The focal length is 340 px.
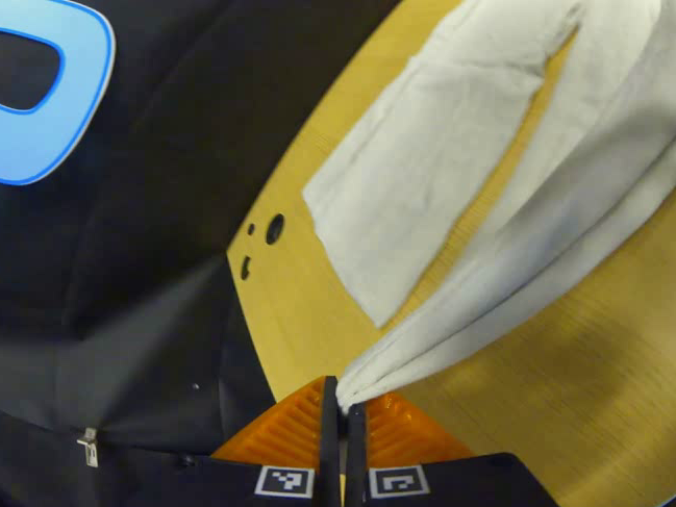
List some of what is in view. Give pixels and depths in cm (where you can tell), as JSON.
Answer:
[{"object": "wooden table", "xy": [668, 350]}, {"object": "black cloth wall", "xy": [126, 162], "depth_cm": 40.2}]

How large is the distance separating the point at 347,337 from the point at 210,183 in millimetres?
371

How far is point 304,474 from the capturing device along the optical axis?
0.223 ft

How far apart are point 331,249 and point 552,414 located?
0.969 ft

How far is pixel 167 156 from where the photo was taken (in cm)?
43.8

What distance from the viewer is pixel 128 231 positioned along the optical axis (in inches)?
18.43

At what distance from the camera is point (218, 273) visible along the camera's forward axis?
62.3 centimetres

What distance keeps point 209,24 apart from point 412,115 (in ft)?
1.058

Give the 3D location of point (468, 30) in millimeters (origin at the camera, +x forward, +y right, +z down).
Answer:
(291, 155, -299)

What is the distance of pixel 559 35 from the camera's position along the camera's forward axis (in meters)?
0.199

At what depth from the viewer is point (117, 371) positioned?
474 millimetres

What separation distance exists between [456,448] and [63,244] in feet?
1.890

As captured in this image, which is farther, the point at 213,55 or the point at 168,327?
the point at 168,327

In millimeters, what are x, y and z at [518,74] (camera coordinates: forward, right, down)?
(241, 173, -191)

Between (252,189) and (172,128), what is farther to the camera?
(252,189)

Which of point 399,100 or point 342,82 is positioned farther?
point 342,82

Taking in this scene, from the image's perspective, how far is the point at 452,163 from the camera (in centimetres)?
28.3

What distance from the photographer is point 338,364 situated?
1.074 ft
